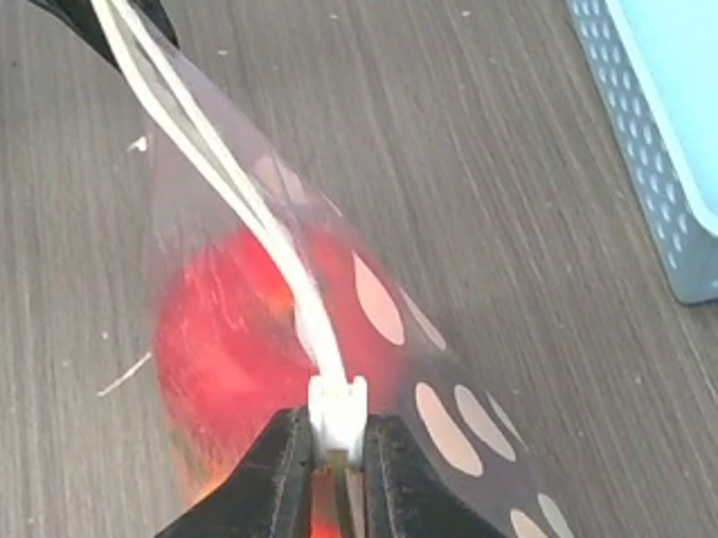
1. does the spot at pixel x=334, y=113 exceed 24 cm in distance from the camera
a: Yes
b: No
a
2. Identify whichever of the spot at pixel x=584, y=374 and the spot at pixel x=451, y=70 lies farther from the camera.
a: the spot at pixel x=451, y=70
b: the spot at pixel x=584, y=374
a
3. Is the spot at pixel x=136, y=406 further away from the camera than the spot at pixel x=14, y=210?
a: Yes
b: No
b
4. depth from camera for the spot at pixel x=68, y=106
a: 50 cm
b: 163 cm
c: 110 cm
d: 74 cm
a
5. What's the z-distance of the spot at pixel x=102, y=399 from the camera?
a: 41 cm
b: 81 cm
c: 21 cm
a
